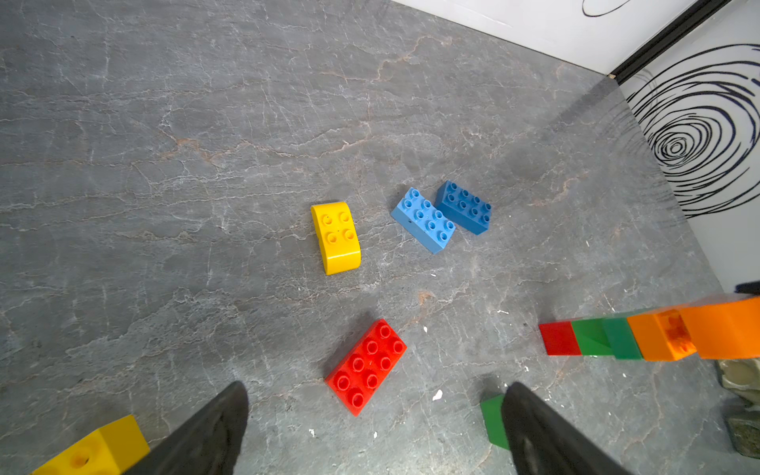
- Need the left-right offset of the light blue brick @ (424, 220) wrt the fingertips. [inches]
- right: 1.9 inches
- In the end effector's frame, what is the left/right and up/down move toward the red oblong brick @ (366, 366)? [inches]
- left: 0.3 inches, down: 3.5 inches
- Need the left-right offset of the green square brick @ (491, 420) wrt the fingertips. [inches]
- right: 4.1 inches
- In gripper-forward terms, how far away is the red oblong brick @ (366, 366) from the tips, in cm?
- 8.2 centimetres
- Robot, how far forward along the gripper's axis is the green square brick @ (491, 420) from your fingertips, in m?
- 0.083 metres
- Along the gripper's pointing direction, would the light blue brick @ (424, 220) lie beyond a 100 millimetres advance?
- yep
